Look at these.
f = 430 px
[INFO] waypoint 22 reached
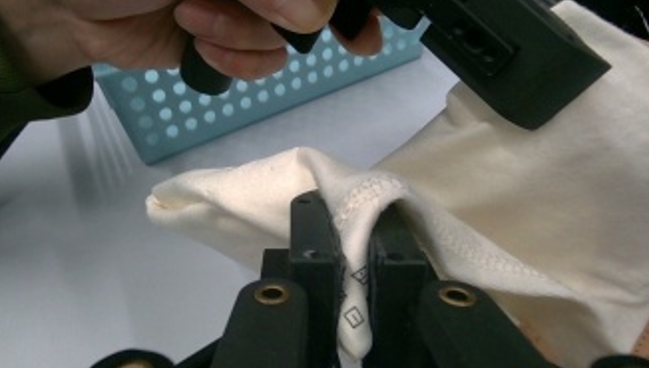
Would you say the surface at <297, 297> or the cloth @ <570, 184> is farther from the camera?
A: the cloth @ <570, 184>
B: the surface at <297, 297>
A: the cloth @ <570, 184>

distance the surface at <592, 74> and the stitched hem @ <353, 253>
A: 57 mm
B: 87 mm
A: 57 mm

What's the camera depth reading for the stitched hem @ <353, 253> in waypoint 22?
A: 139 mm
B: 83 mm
B: 83 mm

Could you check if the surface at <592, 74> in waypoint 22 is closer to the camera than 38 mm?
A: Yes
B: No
B: No

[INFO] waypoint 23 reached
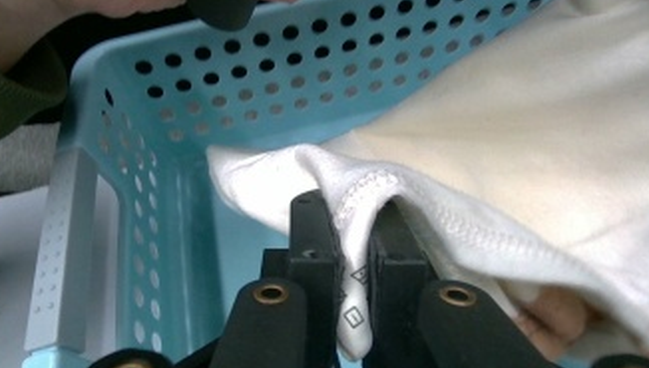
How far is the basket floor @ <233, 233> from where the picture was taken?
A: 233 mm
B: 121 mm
A: 233 mm

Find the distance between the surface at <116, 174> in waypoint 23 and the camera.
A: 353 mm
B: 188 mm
B: 188 mm

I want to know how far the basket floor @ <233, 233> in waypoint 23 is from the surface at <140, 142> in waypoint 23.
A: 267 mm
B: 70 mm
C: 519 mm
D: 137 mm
B: 70 mm

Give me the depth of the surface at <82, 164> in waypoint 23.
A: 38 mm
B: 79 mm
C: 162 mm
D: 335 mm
C: 162 mm

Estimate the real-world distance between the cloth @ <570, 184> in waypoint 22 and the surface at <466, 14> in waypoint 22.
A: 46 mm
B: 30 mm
A: 46 mm

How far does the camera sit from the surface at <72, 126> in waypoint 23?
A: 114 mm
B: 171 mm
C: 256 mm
B: 171 mm

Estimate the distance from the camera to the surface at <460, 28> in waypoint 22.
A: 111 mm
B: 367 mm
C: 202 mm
A: 111 mm

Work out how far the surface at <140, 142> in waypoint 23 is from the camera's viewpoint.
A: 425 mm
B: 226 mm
B: 226 mm

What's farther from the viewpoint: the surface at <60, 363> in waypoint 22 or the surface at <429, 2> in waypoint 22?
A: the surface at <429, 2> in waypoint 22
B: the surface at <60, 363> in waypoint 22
B: the surface at <60, 363> in waypoint 22

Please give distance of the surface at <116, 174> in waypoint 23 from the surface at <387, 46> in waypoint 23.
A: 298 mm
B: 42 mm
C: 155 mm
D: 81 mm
C: 155 mm

